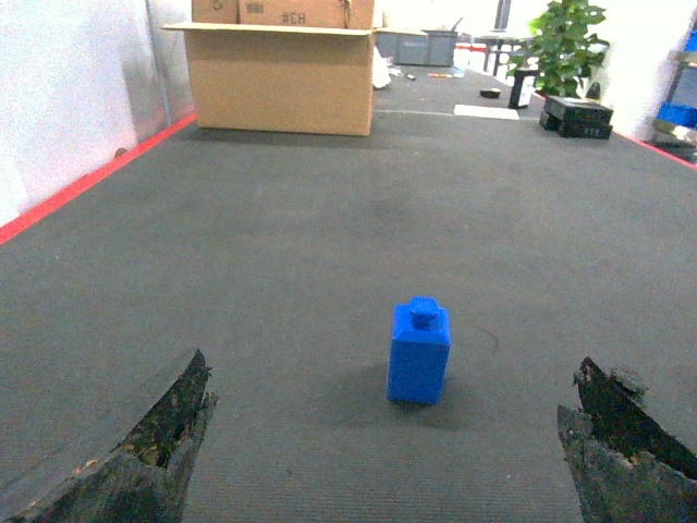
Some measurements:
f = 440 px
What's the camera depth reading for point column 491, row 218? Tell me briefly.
73.9cm from the camera.
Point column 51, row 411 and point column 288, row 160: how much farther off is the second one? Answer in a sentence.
It's 61.0cm farther away.
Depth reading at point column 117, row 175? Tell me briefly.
Roughly 84.7cm from the viewpoint.
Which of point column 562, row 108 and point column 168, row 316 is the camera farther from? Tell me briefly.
Point column 562, row 108, by depth.
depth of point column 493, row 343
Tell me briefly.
Maybe 45.1cm.
